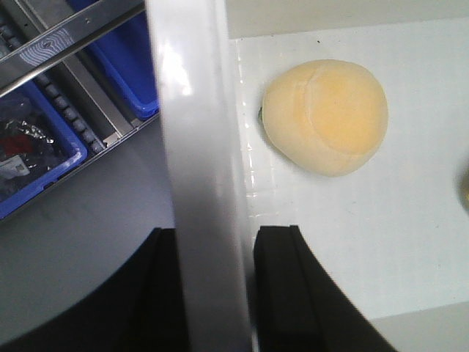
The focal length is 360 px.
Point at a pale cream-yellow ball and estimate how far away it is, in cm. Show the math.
Position in the image: (327, 116)
Endpoints: (261, 106), (386, 127)
Size in pixels = sqrt((386 - 261)^2 + (127 - 106)^2) = 127 px
Physical size ≈ 9.5 cm
Depth = focal length * physical size / size in pixels = 360 * 9.5 / 127 = 26.9 cm
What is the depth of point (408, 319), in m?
0.309
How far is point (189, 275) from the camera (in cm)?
7.4
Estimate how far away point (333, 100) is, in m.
0.248
